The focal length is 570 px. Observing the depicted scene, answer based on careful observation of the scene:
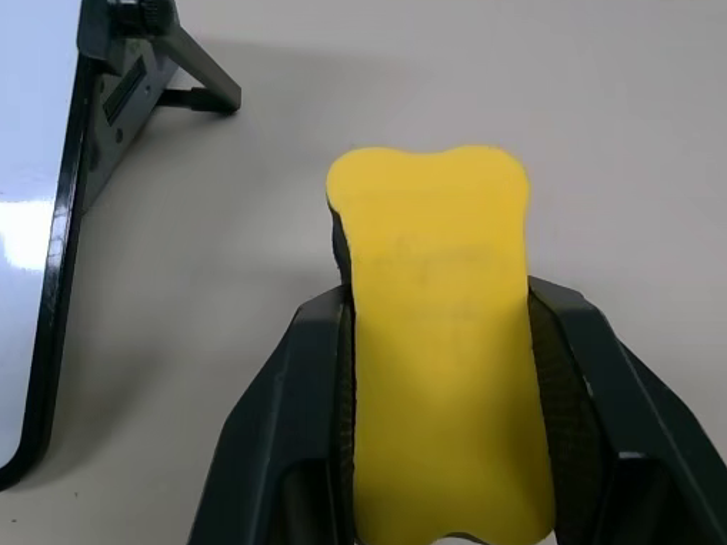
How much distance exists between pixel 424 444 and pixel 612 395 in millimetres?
27

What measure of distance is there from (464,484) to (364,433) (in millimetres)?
16

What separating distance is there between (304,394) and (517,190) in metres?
0.054

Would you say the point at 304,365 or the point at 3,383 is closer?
the point at 304,365

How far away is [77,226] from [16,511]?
6.8 centimetres

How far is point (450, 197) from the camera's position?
0.314ft

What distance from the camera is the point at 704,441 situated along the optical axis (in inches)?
2.46

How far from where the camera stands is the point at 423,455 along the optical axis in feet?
0.263

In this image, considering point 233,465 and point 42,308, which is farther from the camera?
point 42,308

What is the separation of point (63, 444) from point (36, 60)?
3.92 inches

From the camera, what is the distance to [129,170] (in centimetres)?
21.8

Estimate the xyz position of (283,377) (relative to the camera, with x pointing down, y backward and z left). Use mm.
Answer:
(13, -70, 10)

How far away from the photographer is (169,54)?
16.6 centimetres

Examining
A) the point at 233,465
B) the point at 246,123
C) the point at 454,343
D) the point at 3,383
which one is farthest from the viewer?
the point at 246,123

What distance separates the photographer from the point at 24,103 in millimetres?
144

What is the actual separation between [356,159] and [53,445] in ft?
0.364

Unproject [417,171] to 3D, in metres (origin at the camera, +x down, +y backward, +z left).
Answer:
(-0.018, -0.098, -0.010)

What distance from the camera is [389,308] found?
87 mm

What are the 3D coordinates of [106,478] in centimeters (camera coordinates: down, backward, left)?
(5.0, -14.0, 6.3)

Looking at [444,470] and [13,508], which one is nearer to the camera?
[444,470]

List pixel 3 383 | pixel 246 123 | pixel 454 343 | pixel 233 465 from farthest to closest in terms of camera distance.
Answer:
pixel 246 123 > pixel 3 383 > pixel 454 343 > pixel 233 465

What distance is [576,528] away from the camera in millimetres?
69

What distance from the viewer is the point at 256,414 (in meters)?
0.066
